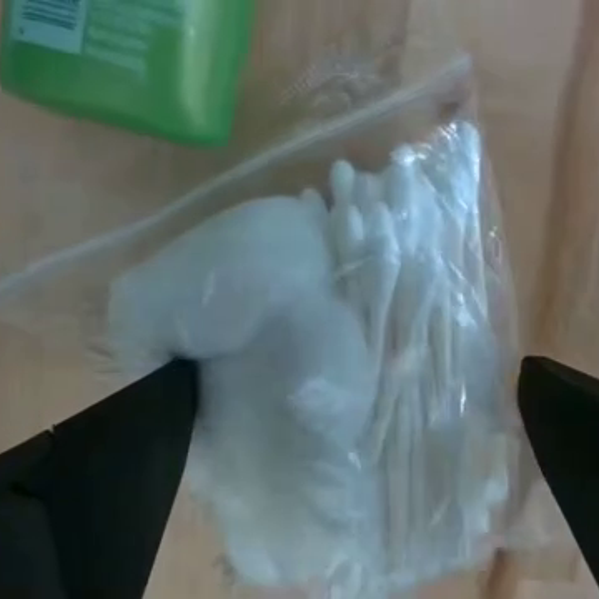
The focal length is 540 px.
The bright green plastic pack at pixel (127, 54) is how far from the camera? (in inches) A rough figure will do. Around 3 inches
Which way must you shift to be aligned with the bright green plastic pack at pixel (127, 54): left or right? Left
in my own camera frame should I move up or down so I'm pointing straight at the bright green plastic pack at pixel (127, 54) Up
